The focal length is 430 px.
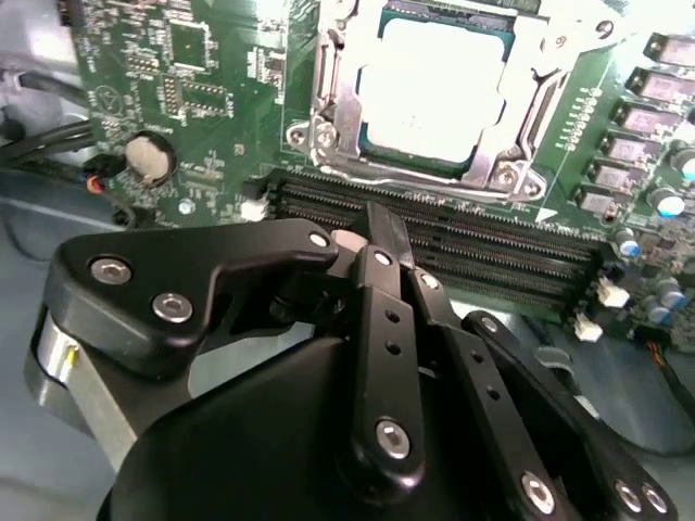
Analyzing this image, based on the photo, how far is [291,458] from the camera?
0.063 metres

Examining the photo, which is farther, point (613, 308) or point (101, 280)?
point (613, 308)

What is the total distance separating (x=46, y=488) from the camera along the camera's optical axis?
12.5 cm

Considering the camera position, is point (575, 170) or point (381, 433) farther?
point (575, 170)

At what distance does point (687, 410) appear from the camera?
16.6 centimetres

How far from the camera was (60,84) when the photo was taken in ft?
0.663

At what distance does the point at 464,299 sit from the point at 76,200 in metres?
0.208

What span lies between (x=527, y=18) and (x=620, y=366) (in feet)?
0.488

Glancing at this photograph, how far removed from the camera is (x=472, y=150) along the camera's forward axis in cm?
15.7

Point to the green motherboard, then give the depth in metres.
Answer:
(185,76), 0.170 metres

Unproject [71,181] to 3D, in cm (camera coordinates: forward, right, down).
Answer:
(23.5, -15.1, -4.1)

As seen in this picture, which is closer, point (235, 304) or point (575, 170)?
point (235, 304)

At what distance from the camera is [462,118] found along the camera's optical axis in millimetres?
150

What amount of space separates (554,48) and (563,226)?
0.070m

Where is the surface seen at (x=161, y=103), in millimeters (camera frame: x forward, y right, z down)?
(179, -78, -64)

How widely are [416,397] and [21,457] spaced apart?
13.0cm

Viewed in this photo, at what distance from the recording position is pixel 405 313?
0.325 ft

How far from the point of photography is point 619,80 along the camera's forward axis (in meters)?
0.139

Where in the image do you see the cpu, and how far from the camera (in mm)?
(434,91), 146 mm
